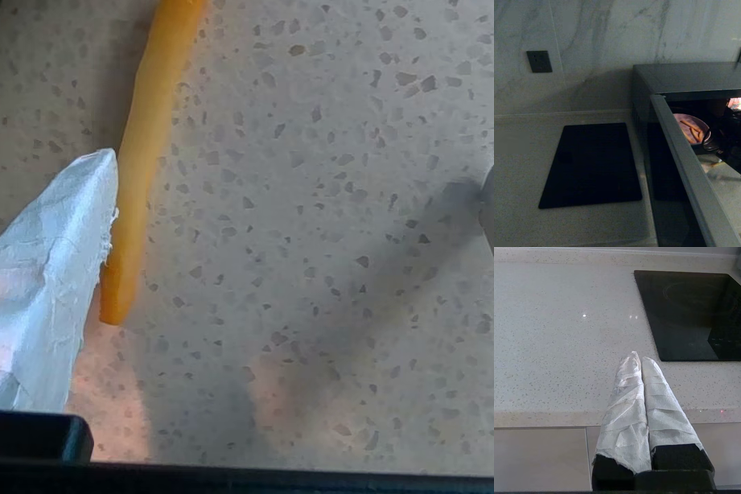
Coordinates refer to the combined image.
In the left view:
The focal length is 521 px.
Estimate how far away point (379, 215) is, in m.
0.132
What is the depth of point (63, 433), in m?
0.061
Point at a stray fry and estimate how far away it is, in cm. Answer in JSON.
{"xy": [148, 132], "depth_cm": 12.9}
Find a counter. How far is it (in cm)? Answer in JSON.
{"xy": [377, 76], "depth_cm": 12.4}
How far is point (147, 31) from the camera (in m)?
0.126
